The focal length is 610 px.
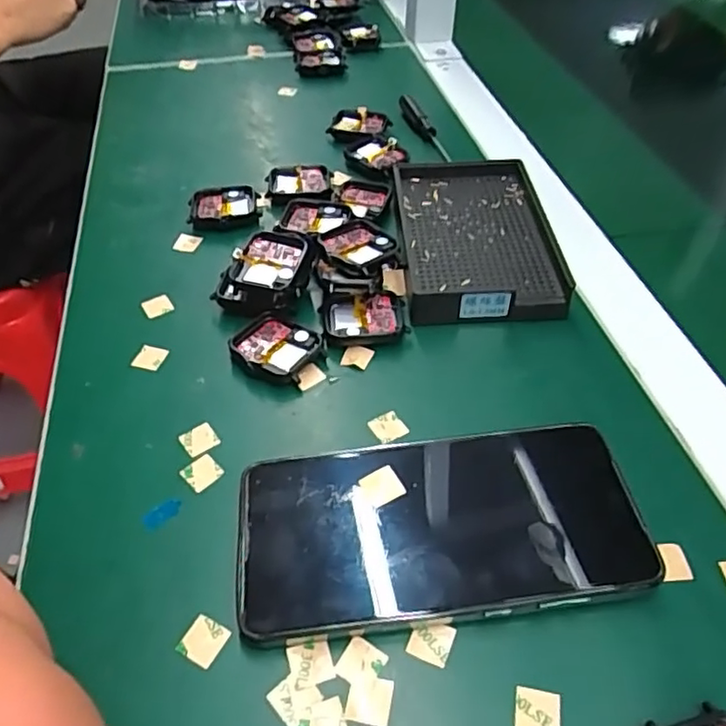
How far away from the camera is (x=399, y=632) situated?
0.232 m

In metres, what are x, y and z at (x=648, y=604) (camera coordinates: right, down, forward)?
(0.111, 0.094, 0.238)

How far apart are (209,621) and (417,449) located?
11.1cm

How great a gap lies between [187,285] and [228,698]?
9.36 inches

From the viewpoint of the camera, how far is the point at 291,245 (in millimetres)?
354

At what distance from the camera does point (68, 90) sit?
85.6 cm

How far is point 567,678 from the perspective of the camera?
0.722ft

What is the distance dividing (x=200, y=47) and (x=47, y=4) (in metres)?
0.150

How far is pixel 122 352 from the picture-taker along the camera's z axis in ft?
1.103

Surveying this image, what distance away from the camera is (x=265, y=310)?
34.1 cm

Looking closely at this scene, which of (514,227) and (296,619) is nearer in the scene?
(296,619)

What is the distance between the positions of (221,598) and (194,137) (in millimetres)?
398

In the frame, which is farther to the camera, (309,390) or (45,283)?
(45,283)

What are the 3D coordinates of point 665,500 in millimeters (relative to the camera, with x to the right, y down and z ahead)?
(132, 60, 265)

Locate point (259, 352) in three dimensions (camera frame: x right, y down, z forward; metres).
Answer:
(-0.055, -0.005, 0.327)

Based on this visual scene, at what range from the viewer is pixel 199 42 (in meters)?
0.655

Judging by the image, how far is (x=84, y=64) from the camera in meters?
0.867

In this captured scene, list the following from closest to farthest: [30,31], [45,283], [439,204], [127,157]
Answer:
[439,204] < [127,157] < [30,31] < [45,283]

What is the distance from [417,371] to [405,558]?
11.6 centimetres

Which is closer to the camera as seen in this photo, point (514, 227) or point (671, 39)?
point (514, 227)

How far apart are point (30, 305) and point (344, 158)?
58.9 centimetres

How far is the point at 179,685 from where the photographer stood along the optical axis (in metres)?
0.223

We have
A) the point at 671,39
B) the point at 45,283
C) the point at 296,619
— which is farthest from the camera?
the point at 671,39
